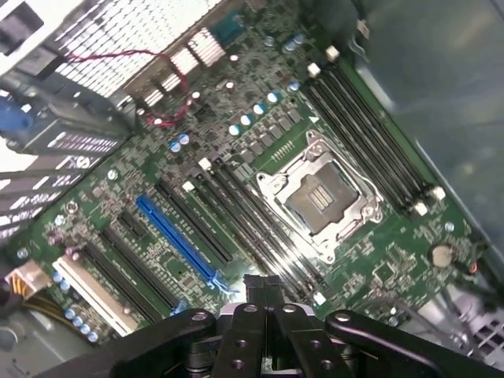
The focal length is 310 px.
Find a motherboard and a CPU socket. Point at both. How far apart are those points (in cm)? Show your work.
Motherboard: pixel (286, 176), depth ≈ 26.1 cm
CPU socket: pixel (320, 196), depth ≈ 26.6 cm
Gap across the image ≈ 3.5 cm
Depth gap = 26.6 - 26.1 = 0.5 cm
Straight-line distance = sqrt(gap across the image^2 + depth gap^2) = sqrt(3.5^2 + 0.5^2) = 3.5 cm
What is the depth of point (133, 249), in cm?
26.2
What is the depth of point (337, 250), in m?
0.27
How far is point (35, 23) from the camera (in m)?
0.10
